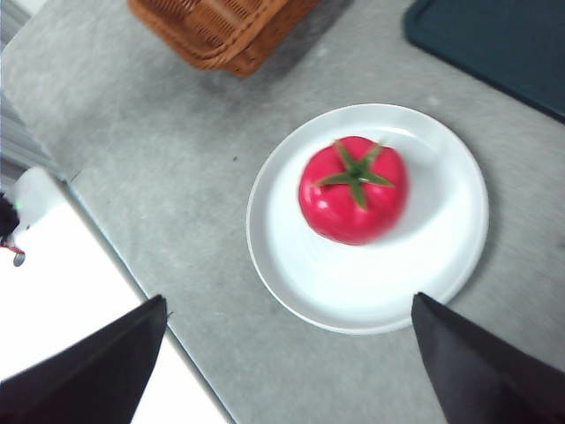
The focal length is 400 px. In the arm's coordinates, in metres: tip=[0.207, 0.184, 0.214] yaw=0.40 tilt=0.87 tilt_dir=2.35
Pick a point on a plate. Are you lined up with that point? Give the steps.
Plate: at (371, 292)
Where the gripper would land if lowered straight down: (394, 354)
Gap right in the picture ≈ -0.012 m
Gap up in the picture ≈ 0.043 m
Picture right, in the arm's axes = (cos(yaw), sin(yaw)) = (cos(0.40), sin(0.40)) = (0.921, 0.389)
Picture up, in the arm's axes = (-sin(yaw), cos(yaw)) = (-0.389, 0.921)
Move = gap right × picture right + gap up × picture up = -0.012 × (0.921, 0.389) + 0.043 × (-0.389, 0.921) = (-0.028, 0.035) m
Goal = tip + move = (0.207, 0.184) + (-0.028, 0.035) = (0.179, 0.219) m
Length of the move = √((-0.028)² + 0.035²) = 0.045 m
Lined up (within 0.02 m)? 0.045 ≥ 0.02, so no
